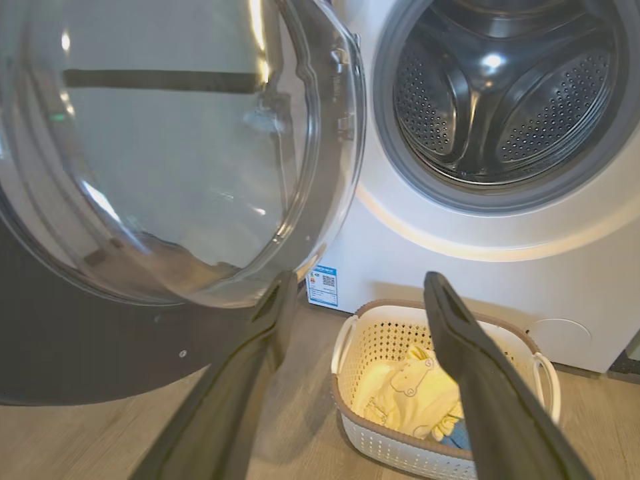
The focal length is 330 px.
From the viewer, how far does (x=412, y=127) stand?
449 mm

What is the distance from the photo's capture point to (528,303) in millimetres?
506

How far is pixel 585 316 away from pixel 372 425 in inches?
15.18

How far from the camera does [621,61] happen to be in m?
0.299

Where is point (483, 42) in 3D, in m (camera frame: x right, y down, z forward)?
(0.192, -0.234, 0.357)

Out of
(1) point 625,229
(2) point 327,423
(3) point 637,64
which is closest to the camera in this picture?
(3) point 637,64

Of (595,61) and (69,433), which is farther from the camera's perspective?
(69,433)

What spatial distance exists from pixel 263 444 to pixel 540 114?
2.063 feet

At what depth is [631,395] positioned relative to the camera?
511mm

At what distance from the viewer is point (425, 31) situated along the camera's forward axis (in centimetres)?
37.5

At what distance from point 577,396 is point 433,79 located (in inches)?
23.23

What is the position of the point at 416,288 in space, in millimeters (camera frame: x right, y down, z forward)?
(177, 91, 587)

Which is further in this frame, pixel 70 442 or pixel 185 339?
pixel 70 442

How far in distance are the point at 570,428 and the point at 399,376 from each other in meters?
0.308

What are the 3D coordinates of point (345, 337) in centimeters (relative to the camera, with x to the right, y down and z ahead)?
(3.8, 14.3, 48.1)

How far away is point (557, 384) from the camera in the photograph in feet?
1.241

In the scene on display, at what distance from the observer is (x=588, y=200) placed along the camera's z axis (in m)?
0.395

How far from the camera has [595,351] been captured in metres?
0.505

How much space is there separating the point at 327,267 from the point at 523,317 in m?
0.365

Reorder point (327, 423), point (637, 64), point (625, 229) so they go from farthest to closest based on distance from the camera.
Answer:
1. point (327, 423)
2. point (625, 229)
3. point (637, 64)

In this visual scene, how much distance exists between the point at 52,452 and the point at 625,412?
3.176 ft

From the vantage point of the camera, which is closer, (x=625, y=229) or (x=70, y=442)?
(x=625, y=229)

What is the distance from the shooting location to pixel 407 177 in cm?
49.1
